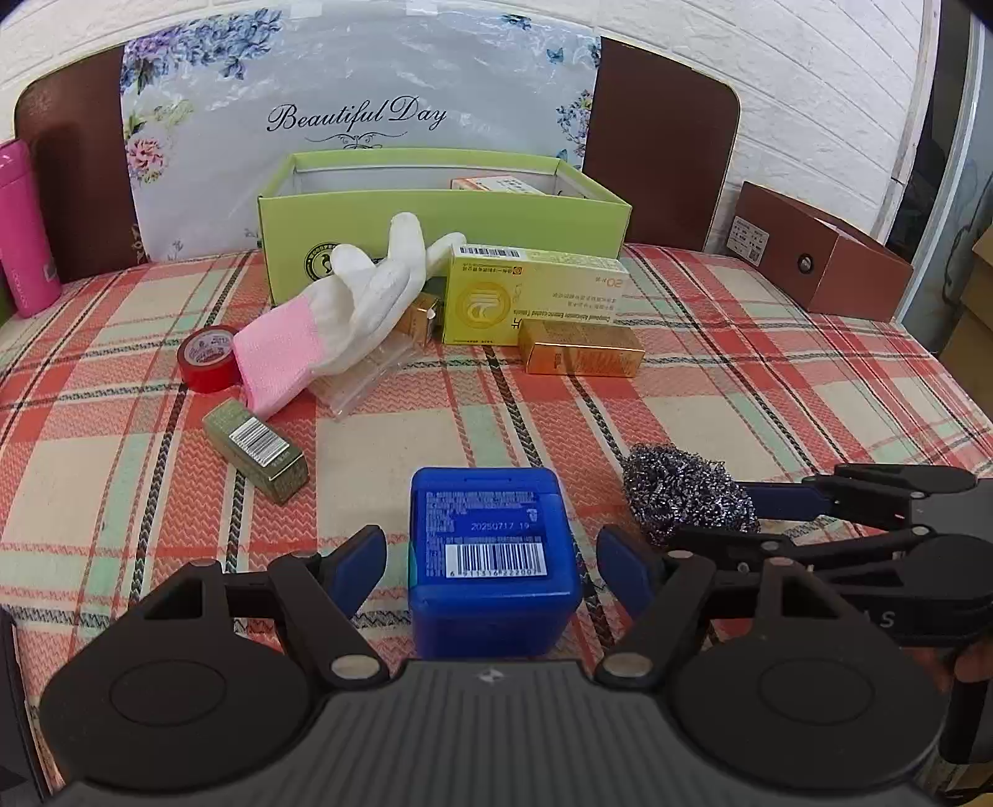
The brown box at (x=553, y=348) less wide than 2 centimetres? No
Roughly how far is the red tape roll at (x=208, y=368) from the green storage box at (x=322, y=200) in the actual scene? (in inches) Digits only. 5.1
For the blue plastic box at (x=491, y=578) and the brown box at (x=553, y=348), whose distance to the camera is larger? brown box
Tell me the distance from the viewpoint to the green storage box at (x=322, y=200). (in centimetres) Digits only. 26.4
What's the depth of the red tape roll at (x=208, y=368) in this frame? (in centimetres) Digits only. 23.7
